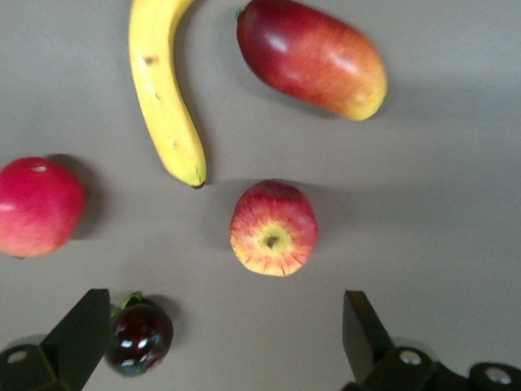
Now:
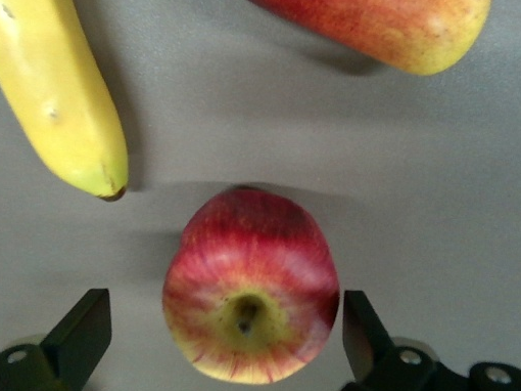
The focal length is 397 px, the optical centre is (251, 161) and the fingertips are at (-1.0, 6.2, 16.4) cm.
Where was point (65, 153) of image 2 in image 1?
[178, 162]
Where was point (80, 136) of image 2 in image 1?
[186, 154]
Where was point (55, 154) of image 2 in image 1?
[173, 163]
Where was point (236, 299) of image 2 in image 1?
[266, 231]
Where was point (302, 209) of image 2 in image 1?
[299, 191]
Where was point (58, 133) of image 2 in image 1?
[176, 153]
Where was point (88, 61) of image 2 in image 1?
[189, 117]
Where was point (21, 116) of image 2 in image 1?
[158, 144]
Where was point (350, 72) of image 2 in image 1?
[323, 118]
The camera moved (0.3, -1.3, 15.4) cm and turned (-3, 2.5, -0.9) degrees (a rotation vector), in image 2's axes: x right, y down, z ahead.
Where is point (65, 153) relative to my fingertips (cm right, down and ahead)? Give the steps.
Same point in image 1: (178, 162)
Lens distortion: small
Without the rotation = (178, 162) rotated by (3, -2.5, 0.9) degrees = (160, 140)
Parallax in x = 160 - 65 = 95 px
Pixels from centre = 160 - 251 = -91 px
Depth = (focal length * move right - pixels from centre * move ahead) / parallax = (397 * 0.3 - (-91) * 15.4) / 95 = (119.1 - (-1401.4)) / 95 = 1520.5 / 95 = 16.0 cm
Right of the camera = (x - centre x) * depth / focal length = (65 - 251) * 16.0 / 397 = -7.5 cm
Down from the camera = (y - centre y) * depth / focal length = (153 - 161) * 16.0 / 397 = -0.3 cm
Offset = (right, down, depth) - fingertips = (-7.5, -0.3, 16.0) - (-1.0, 6.2, 16.4) = (-6.5, -6.5, -0.4) cm
Would closing now pinch that exact spot? no
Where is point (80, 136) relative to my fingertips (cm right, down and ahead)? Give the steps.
Same point in image 1: (186, 154)
Lens distortion: small
Without the rotation = (186, 154) rotated by (3, -2.5, 0.9) degrees = (168, 132)
Parallax in x = 168 - 80 = 88 px
Pixels from centre = 168 - 251 = -83 px
Depth = (focal length * move right - pixels from centre * move ahead) / parallax = (397 * 0.3 - (-83) * 15.4) / 88 = (119.1 - (-1278.2)) / 88 = 1397.3 / 88 = 15.9 cm
Right of the camera = (x - centre x) * depth / focal length = (80 - 251) * 15.9 / 397 = -6.8 cm
Down from the camera = (y - centre y) * depth / focal length = (136 - 161) * 15.9 / 397 = -1.0 cm
Offset = (right, down, depth) - fingertips = (-6.8, -1.0, 15.9) - (-1.0, 6.2, 16.4) = (-5.8, -7.2, -0.5) cm
Would closing now pinch that exact spot? no
